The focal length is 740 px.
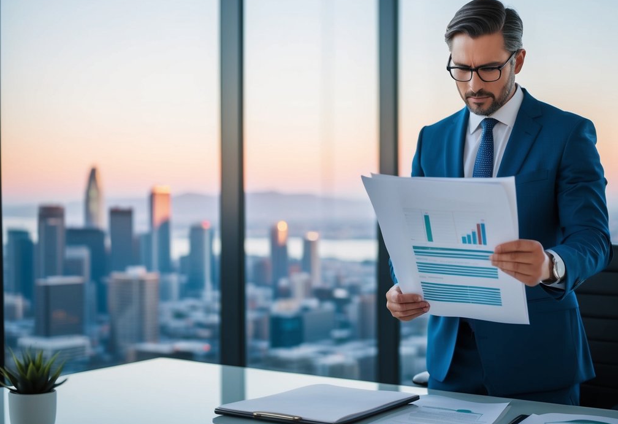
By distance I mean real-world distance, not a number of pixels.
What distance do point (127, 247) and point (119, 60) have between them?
773 millimetres

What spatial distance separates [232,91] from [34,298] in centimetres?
121

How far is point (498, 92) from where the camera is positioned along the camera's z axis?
1.86m

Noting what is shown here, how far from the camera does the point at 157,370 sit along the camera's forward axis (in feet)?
6.72

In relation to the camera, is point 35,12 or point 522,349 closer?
point 522,349

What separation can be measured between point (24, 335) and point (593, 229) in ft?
6.62

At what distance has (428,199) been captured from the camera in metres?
1.55

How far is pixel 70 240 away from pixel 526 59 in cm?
265

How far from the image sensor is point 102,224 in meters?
2.96

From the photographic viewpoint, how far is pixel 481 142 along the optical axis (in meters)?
1.93

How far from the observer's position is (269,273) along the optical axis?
139 inches

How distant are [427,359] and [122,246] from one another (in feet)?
5.03

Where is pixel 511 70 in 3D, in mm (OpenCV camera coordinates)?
(511, -357, 1879)

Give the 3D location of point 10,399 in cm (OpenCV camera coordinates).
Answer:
(-57, 36, 142)

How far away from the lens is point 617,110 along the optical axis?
401cm

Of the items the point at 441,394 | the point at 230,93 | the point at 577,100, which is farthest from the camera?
the point at 577,100

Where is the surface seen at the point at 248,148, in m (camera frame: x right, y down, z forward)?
(-0.28, -0.29, 3.40)

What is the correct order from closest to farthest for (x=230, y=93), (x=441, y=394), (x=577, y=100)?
1. (x=441, y=394)
2. (x=230, y=93)
3. (x=577, y=100)

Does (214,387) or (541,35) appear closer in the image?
(214,387)

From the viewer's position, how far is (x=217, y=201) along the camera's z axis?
131 inches

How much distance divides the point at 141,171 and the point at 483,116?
5.45 feet

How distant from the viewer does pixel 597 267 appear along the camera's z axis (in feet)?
5.64

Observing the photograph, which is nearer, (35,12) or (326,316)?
(35,12)
